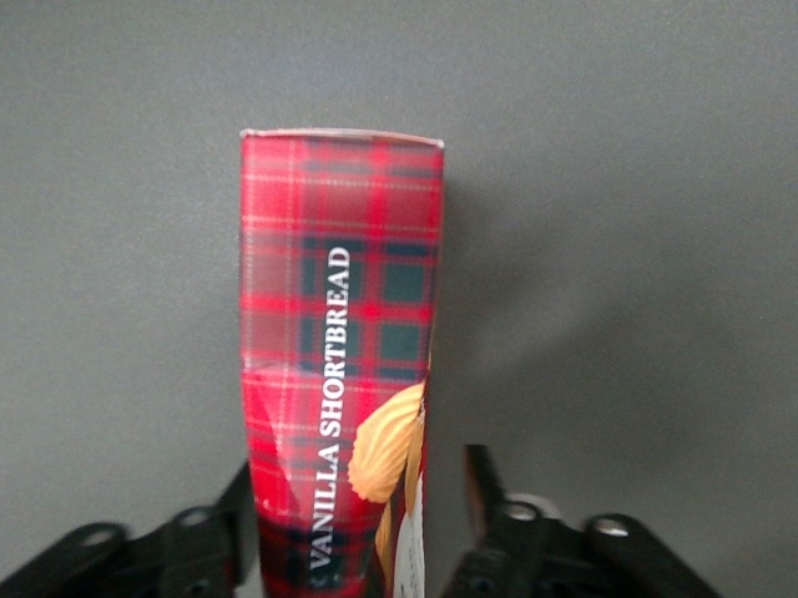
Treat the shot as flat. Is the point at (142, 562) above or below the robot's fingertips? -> below
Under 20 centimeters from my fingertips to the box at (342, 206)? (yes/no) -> yes
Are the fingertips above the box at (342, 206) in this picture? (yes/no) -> no
